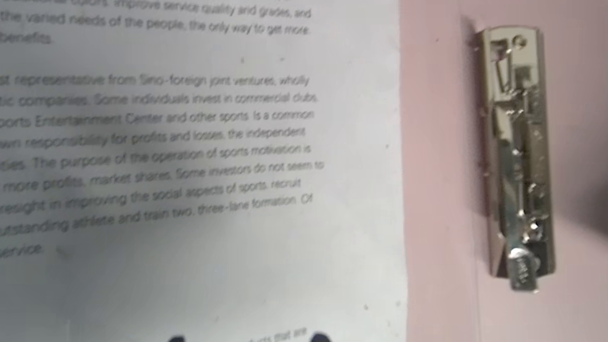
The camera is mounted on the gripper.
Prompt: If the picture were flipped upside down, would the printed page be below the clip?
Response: Yes.

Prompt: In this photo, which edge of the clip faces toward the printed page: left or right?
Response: Left.

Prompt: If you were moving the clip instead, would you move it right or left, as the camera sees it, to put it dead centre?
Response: Left.

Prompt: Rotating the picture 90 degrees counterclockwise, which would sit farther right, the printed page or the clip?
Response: The clip.

